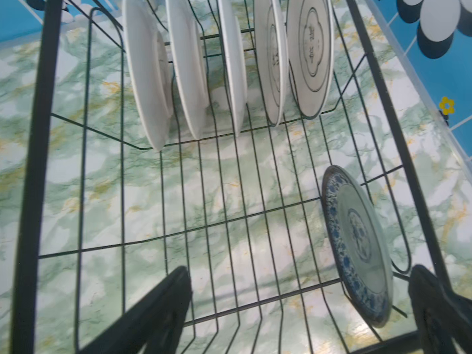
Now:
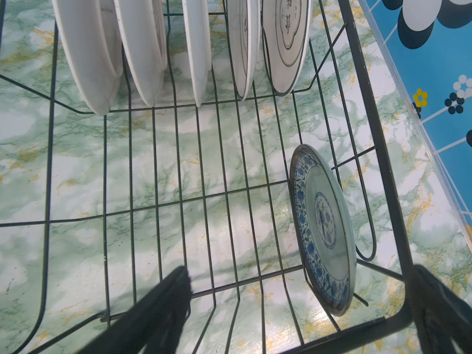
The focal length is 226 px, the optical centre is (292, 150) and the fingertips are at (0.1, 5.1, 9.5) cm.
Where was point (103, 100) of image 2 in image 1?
[160, 137]
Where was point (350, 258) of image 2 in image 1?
[386, 271]
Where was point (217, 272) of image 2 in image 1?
[261, 285]
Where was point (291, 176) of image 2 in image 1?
[323, 194]
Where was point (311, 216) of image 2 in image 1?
[345, 231]
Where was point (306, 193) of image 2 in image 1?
[339, 209]
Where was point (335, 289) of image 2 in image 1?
[374, 302]
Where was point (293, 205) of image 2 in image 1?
[326, 221]
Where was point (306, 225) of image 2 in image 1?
[340, 240]
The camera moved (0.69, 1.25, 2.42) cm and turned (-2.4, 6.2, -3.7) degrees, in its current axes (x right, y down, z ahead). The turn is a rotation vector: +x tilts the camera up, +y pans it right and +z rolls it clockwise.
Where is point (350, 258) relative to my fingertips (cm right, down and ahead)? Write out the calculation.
In image 1: (386, 271)
Lens distortion: small
Without the rotation = (386, 271) rotated by (2.4, -6.2, 3.7) degrees = (350, 260)
Shift in y = 260 - 258 = 2 px, too small to triangulate
Depth by eye ≈ 16.3 cm
Right of the camera ≈ 4.1 cm
Down from the camera ≈ 7.3 cm
From the fingertips = (right, down, depth) - fingertips = (4.1, 7.3, 16.3) - (0.1, 5.1, 9.5) = (4.0, 2.2, 6.8) cm
Is that point where the fingertips would close? no
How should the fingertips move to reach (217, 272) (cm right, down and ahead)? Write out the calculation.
In image 1: (261, 285)
Lens distortion: small, but non-square pixels can throw off triangulation
Depth by eye ≈ 27.4 cm
Right of the camera ≈ -9.3 cm
Down from the camera ≈ 13.8 cm
From the fingertips = (right, down, depth) - fingertips = (-9.3, 13.8, 27.4) - (0.1, 5.1, 9.5) = (-9.4, 8.7, 17.9) cm
Is that point where the fingertips would close? no
